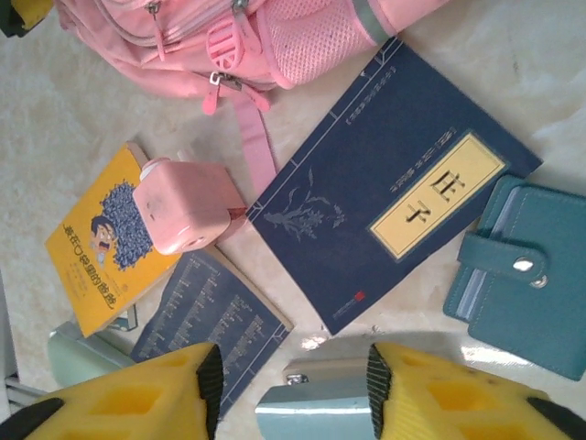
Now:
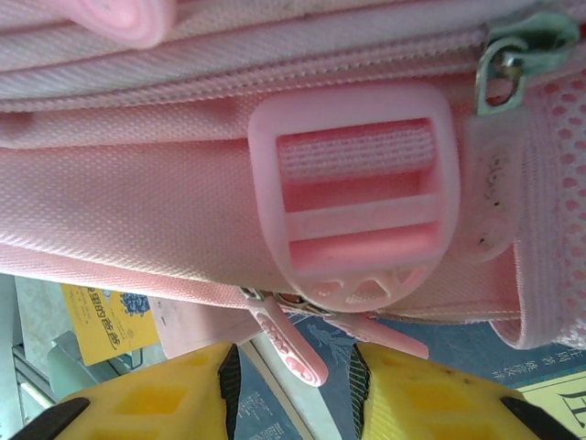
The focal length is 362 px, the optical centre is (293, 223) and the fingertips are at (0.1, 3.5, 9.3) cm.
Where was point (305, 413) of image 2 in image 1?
[278, 301]
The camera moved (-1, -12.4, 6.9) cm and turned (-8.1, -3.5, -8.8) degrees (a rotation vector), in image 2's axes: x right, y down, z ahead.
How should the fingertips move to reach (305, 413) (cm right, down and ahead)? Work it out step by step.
In image 1: (278, 301)
Lens distortion: small
With the camera's turn undone = (278, 301) rotated by (8.1, 3.5, 8.8) degrees = (293, 247)
Shift in y = 247 - 413 = -166 px
Pixels from centre = 247 - 223 = 24 px
Depth = (focal length · move down - pixels from centre · move ahead) / shift = (362 · (-12.4) - 24 · 6.9) / (-166) = (-4488.8 - 165.6) / (-166) = -4654.4 / (-166) = 28.0 cm
Right of the camera ≈ 1.0 cm
Down from the camera ≈ 14.8 cm
Offset = (right, down, depth) - fingertips = (1.0, 14.8, 28.0) - (0.1, 3.5, 9.3) = (0.9, 11.3, 18.7) cm
Between the fingers? no
